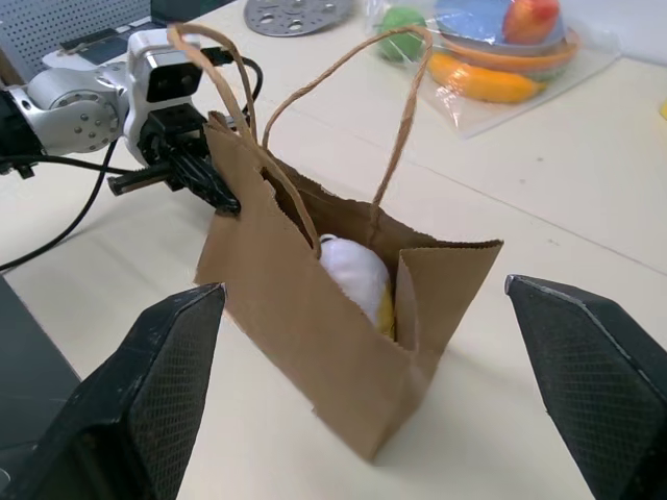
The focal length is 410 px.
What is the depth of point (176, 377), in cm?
7.1
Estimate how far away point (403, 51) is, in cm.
56.1
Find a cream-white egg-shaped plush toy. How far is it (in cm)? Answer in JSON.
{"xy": [356, 279], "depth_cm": 20.3}
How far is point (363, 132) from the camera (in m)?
0.478
